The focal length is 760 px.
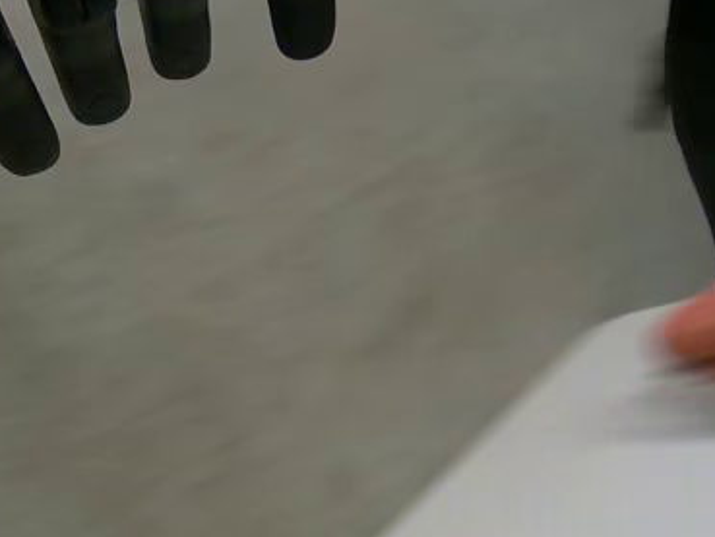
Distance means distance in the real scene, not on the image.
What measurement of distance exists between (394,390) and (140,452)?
276 millimetres

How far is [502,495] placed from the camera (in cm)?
67.6

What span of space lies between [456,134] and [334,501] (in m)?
0.455

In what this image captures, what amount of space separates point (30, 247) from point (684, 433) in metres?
0.552

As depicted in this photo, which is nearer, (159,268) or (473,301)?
(159,268)

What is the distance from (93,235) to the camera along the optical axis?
0.654 m

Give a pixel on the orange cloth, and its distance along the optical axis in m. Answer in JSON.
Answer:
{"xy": [700, 326], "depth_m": 0.656}

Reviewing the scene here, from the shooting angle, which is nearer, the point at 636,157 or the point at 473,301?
the point at 473,301

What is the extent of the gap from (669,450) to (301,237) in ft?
1.280

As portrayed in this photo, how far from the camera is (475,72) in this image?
96.9 cm

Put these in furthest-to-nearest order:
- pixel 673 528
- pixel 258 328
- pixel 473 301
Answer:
pixel 473 301 > pixel 258 328 > pixel 673 528

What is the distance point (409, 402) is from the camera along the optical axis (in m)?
0.797

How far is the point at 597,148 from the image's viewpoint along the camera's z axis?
1069 mm

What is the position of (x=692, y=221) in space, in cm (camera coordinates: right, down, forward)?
(49.7, -6.7, 116.0)

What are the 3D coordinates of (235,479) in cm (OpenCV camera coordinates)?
(-11.0, 19.1, 67.0)

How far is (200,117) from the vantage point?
0.740m

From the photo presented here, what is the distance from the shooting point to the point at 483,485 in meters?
0.717

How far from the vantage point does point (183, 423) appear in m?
0.656
